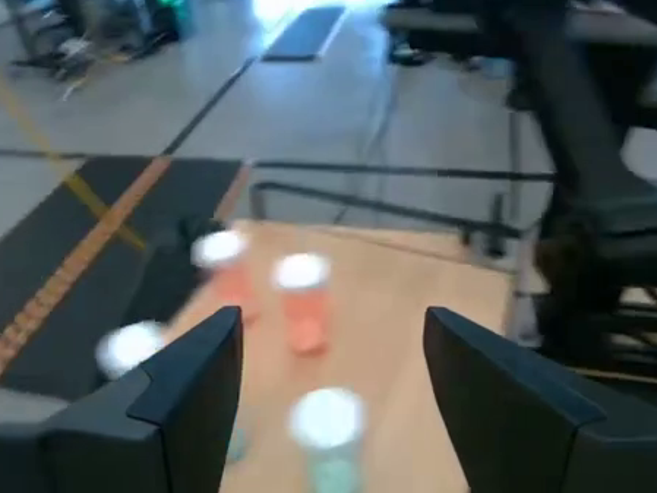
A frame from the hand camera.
<question>What's the distance from my viewpoint to the teal bottle at [328, 446]?</question>
<answer>~17.6 cm</answer>
<question>What distance separates the spot at [310, 233] from the camera?</question>
<answer>~37.2 cm</answer>
<question>What is the distance between the spot at [288, 44] and the teal bottle at [328, 446], measured point to point?</question>
<answer>~387.8 cm</answer>
<question>The spot at [288, 44] and the spot at [363, 10]: how much farther off is the second one?</question>
<answer>~55.6 cm</answer>
<question>How far apart, point to point, are the spot at [363, 10] and the spot at [512, 315]?</question>
<answer>~447.1 cm</answer>
<question>Checking: how far is the spot at [558, 265] from my camera right now?</question>
<answer>~40.5 cm</answer>
<question>Guess how far the spot at [41, 480] is from the lens.</question>
<answer>~3.5 cm</answer>
